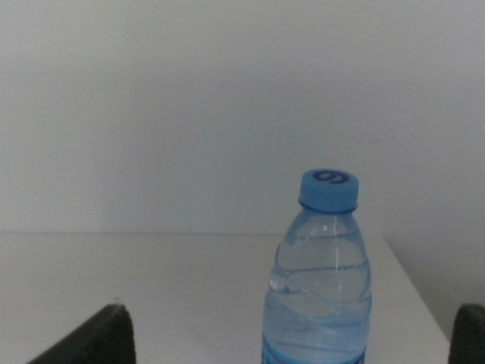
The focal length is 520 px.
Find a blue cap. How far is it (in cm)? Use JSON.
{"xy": [330, 187], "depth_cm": 27.9}
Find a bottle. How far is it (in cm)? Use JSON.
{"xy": [317, 307], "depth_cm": 30.2}
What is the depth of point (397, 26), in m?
0.50
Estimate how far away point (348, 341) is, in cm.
31.2
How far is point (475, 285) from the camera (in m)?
0.64
